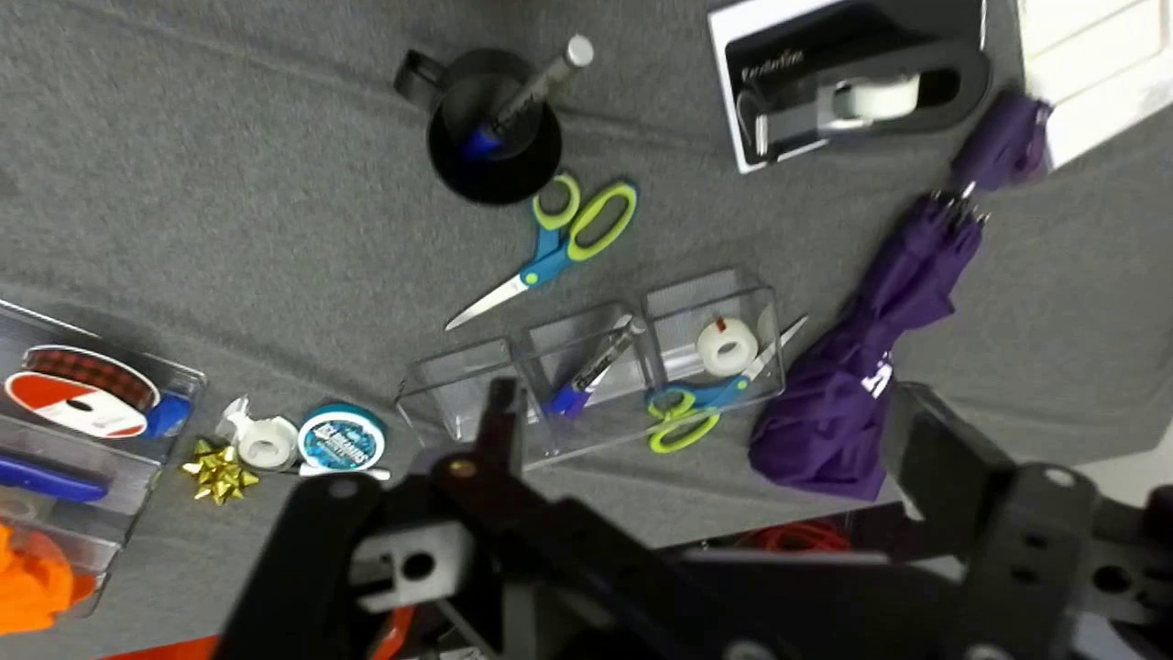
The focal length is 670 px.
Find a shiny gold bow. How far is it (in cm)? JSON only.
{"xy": [218, 471], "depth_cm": 63.4}
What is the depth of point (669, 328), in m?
0.634
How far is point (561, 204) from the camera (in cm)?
54.6
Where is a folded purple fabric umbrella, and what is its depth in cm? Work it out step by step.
Position in the image: (829, 403)
Opposite edges: (801, 490), (1000, 96)
Apparent size = √((1000 - 801)² + (490 - 96)²) = 441 px
True size ≈ 41.1 cm
Depth = focal length · true size / apparent size = 670 · 41.1 / 441 = 62.4 cm
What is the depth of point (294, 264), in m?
0.550
